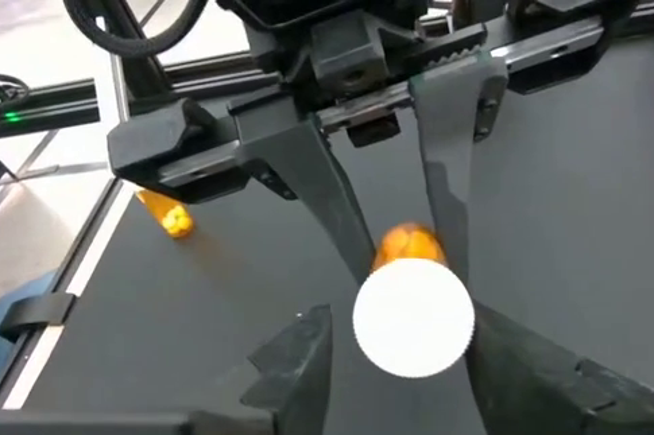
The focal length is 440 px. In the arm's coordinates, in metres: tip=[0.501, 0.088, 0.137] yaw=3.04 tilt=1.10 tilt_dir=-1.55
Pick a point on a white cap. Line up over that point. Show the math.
White cap: at (413, 314)
Going straight down, the gripper lands at: (395, 318)
Error right in the picture ≈ 0.005 m
Error up in the picture ≈ -0.012 m
Picture right, in the arm's axes = (cos(yaw), sin(yaw)) = (cos(3.04), sin(3.04)) = (-0.995, 0.101)
Picture up, in the arm's axes = (-sin(yaw), cos(yaw)) = (-0.101, -0.995)
Move = error right * picture right + error up * picture up = 0.005 * (-0.995, 0.101) + (-0.012) * (-0.101, -0.995) = (-0.004, 0.012) m
New position = tip + move = (0.501, 0.088) + (-0.004, 0.012) = (0.497, 0.100) m
Length of the move = sqrt((-0.004)^2 + 0.012^2) = 0.013 m
Lined up to begin with (within 0.02 m)? 0.013 < 0.02, so yes
